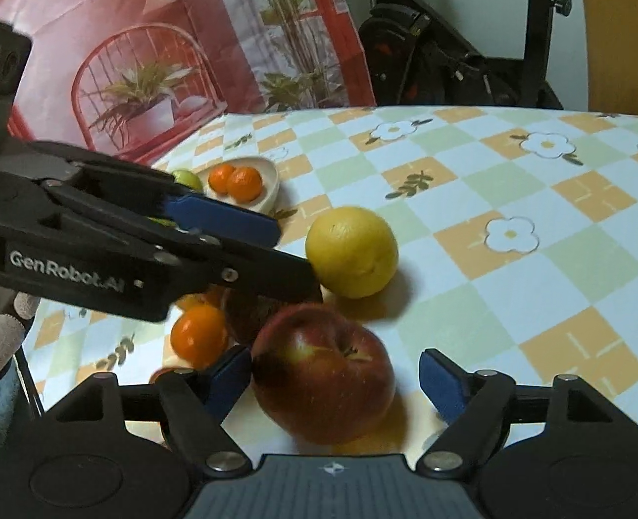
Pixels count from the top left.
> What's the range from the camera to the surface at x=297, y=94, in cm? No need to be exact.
The surface at x=297, y=94 is at a depth of 109 centimetres.
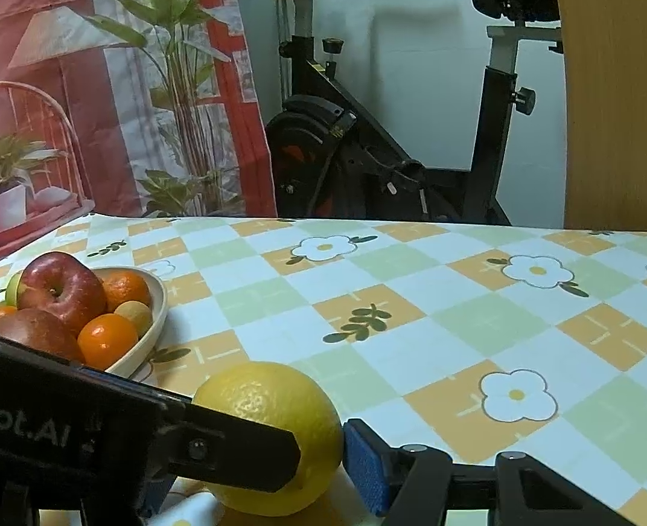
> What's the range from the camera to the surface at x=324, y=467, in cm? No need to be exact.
The surface at x=324, y=467 is at a depth of 13 centimetres.
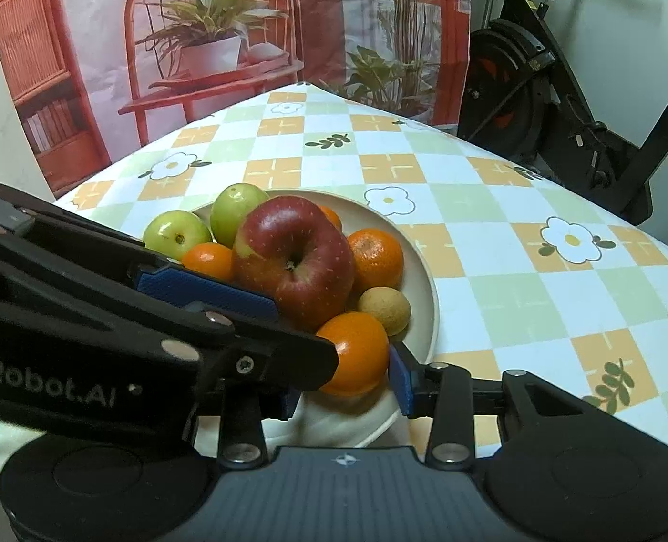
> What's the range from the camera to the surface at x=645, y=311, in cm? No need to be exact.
The surface at x=645, y=311 is at a depth of 18 centimetres.
